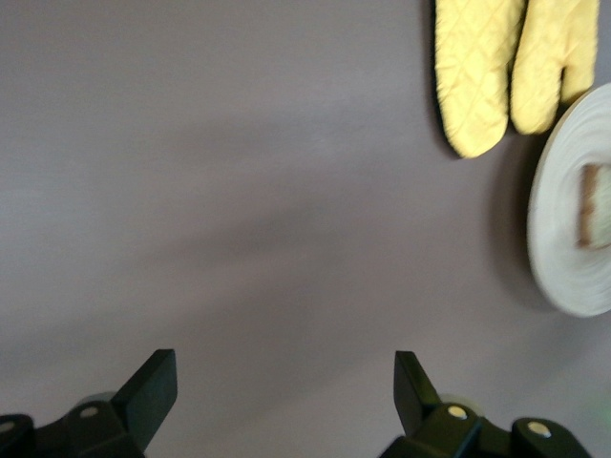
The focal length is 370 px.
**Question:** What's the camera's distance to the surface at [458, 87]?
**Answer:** Roughly 38.2 centimetres from the viewpoint.

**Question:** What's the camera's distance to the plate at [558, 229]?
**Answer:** Roughly 50.5 centimetres from the viewpoint.

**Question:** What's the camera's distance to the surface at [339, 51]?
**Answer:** Roughly 34.0 centimetres from the viewpoint.

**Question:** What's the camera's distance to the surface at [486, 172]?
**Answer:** Roughly 43.9 centimetres from the viewpoint.

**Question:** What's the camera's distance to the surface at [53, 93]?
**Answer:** Roughly 25.7 centimetres from the viewpoint.

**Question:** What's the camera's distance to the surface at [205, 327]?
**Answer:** Roughly 32.5 centimetres from the viewpoint.

